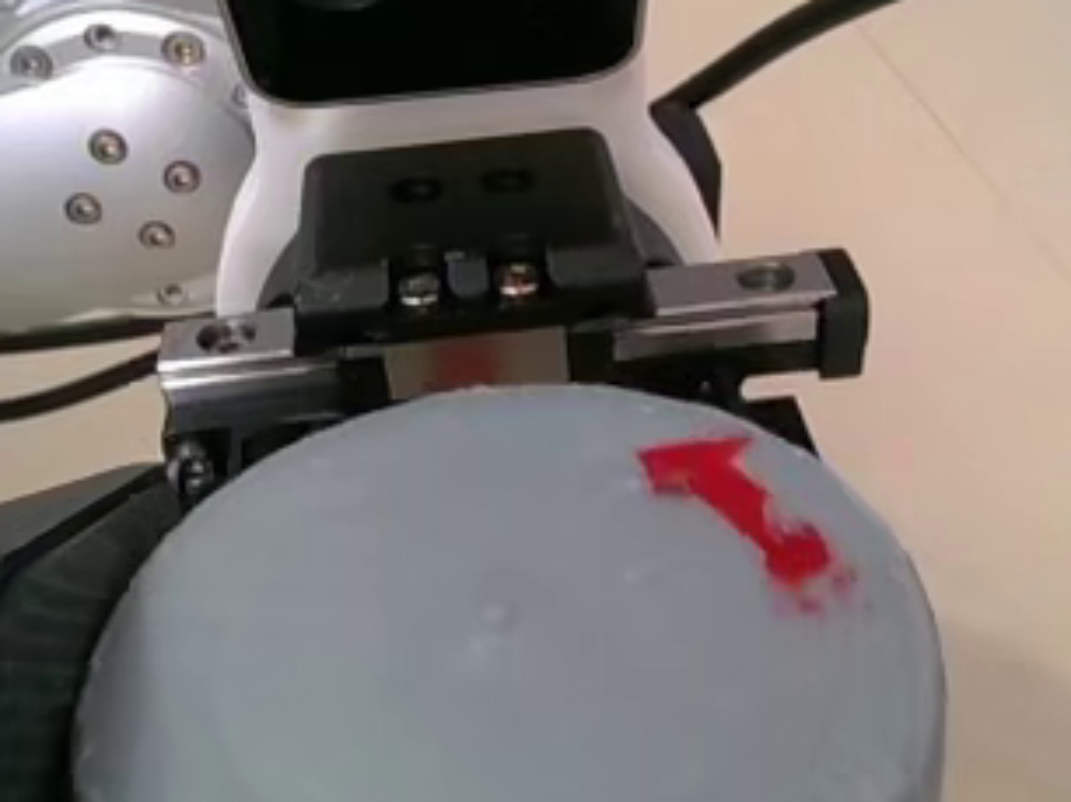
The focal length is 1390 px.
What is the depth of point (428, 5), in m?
0.135
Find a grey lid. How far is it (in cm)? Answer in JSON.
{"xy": [512, 793], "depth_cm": 6.8}
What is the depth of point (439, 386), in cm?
13.9
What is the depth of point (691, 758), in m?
0.069
